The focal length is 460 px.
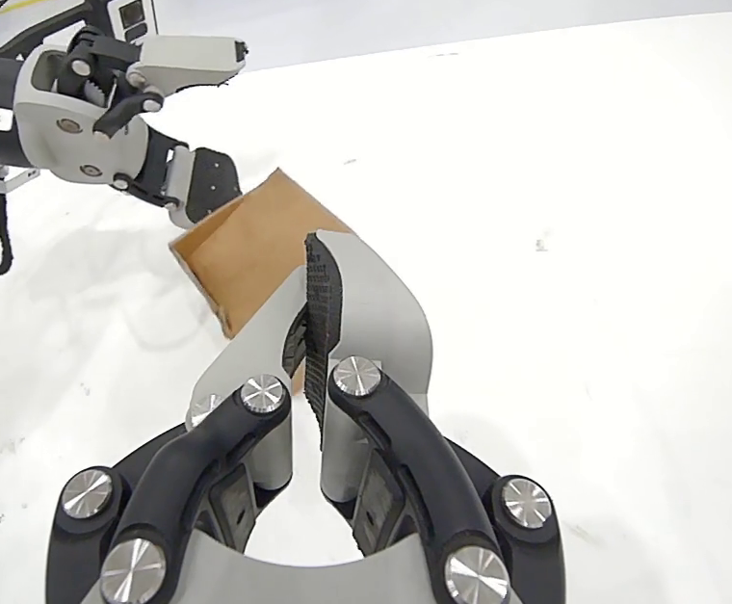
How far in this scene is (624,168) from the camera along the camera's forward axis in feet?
1.02

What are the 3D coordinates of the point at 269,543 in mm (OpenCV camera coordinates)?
(-53, 126, 243)

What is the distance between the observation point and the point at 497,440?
247 mm

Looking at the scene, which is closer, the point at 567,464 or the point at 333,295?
the point at 333,295

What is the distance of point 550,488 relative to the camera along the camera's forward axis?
23.2 cm

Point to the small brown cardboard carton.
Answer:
[247,244]

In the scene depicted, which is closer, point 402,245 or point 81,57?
point 81,57

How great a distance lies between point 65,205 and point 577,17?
1.61 metres

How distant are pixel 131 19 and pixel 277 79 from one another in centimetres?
21.3

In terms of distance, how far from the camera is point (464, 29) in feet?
4.91

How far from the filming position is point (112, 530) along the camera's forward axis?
0.227 ft

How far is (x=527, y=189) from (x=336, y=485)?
279 millimetres

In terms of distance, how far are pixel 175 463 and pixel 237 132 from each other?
0.41m

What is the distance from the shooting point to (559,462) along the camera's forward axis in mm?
237

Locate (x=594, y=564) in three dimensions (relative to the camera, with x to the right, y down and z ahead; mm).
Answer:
(98, 116, 214)

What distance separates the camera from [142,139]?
25.8 centimetres

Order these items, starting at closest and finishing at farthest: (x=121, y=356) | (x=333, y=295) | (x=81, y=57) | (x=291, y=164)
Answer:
(x=333, y=295) → (x=81, y=57) → (x=121, y=356) → (x=291, y=164)

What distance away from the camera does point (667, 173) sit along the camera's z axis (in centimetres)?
30.3
